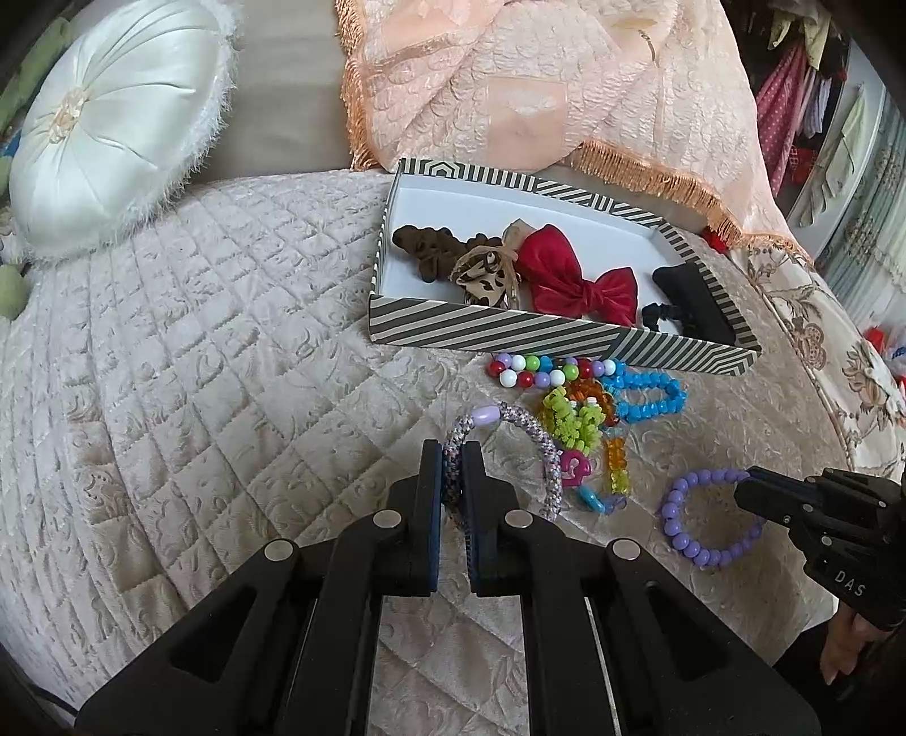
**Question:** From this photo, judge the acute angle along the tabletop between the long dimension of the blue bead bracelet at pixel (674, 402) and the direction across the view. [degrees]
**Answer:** 12

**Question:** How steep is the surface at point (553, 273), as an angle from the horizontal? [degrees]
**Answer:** 41

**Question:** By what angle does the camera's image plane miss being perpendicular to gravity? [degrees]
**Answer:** 40

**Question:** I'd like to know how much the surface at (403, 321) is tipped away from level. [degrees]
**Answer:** 89

